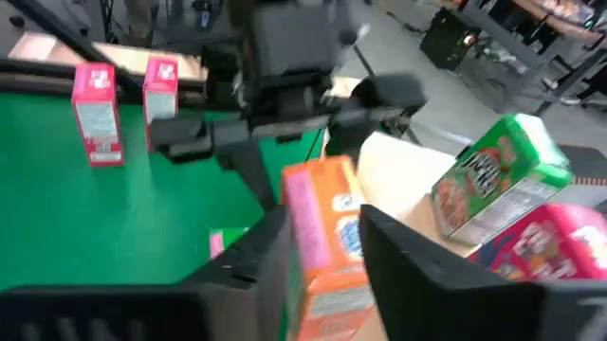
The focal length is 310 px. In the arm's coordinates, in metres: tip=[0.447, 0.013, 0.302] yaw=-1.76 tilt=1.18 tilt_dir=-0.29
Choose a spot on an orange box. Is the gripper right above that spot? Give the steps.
Orange box: pixel (329, 299)
Where the gripper would land: (304, 270)
Error right in the picture ≈ 0.014 m
Error up in the picture ≈ -0.006 m
Picture right, in the arm's axes = (cos(yaw), sin(yaw)) = (cos(-1.76), sin(-1.76)) = (-0.188, -0.982)
Picture up, in the arm's axes = (-sin(yaw), cos(yaw)) = (0.982, -0.188)
Move = error right × picture right + error up × picture up = 0.014 × (-0.188, -0.982) + (-0.006) × (0.982, -0.188) = (-0.009, -0.013) m
Goal = tip + move = (0.447, 0.013) + (-0.009, -0.013) = (0.438, 0.000) m
Length of the move = √((-0.009)² + (-0.013)²) = 0.016 m
Lined up (within 0.02 m)? 0.016 < 0.02, so yes
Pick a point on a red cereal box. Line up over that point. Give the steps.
Red cereal box: pixel (161, 81)
Where the gripper would land: (304, 270)
Error right in the picture ≈ -0.164 m
Error up in the picture ≈ 0.305 m
Picture right, in the arm's axes = (cos(yaw), sin(yaw)) = (cos(-1.76), sin(-1.76)) = (-0.188, -0.982)
Picture up, in the arm's axes = (-sin(yaw), cos(yaw)) = (0.982, -0.188)
Move = error right × picture right + error up × picture up = -0.164 × (-0.188, -0.982) + 0.305 × (0.982, -0.188) = (0.330, 0.104) m
Goal = tip + move = (0.447, 0.013) + (0.330, 0.104) = (0.777, 0.117) m
Length of the move = √(0.330² + 0.104²) = 0.346 m
Already lined up (within 0.02 m)? 0.346 ≥ 0.02, so no
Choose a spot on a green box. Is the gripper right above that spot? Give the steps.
Green box: pixel (510, 171)
Where the gripper would land: (304, 270)
Error right in the picture ≈ 0.189 m
Error up in the picture ≈ 0.125 m
Picture right, in the arm's axes = (cos(yaw), sin(yaw)) = (cos(-1.76), sin(-1.76)) = (-0.188, -0.982)
Picture up, in the arm's axes = (-sin(yaw), cos(yaw)) = (0.982, -0.188)
Move = error right × picture right + error up × picture up = 0.189 × (-0.188, -0.982) + 0.125 × (0.982, -0.188) = (0.087, -0.209) m
Goal = tip + move = (0.447, 0.013) + (0.087, -0.209) = (0.534, -0.196) m
Length of the move = √(0.087² + (-0.209)²) = 0.226 m
Lined up (within 0.02 m)? 0.226 ≥ 0.02, so no
